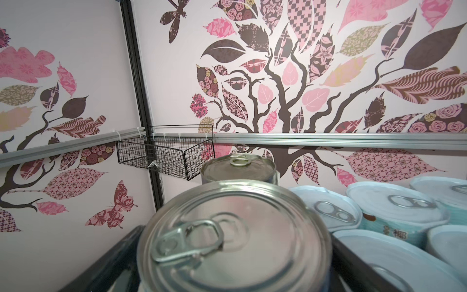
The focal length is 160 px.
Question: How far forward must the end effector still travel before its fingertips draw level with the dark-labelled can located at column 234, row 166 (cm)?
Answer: Roughly 7.5 centimetres ahead of the tips.

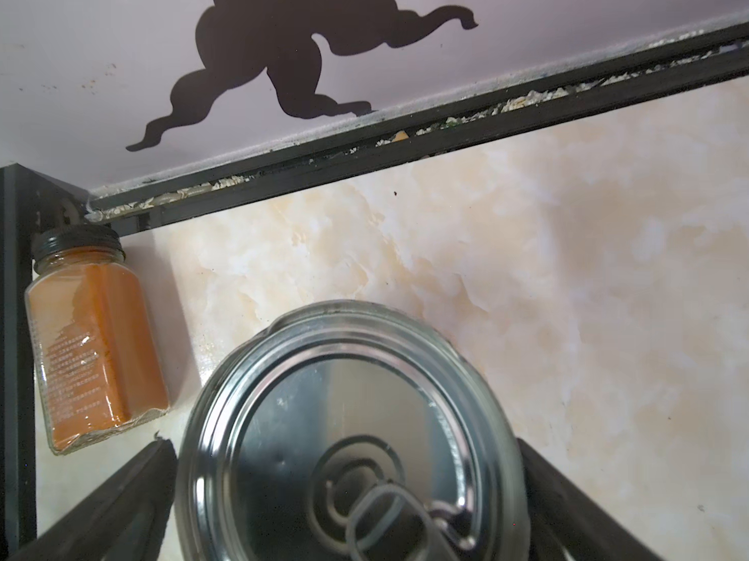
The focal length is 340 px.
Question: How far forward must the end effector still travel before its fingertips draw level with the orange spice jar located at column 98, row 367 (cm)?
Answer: Roughly 6.7 centimetres ahead of the tips.

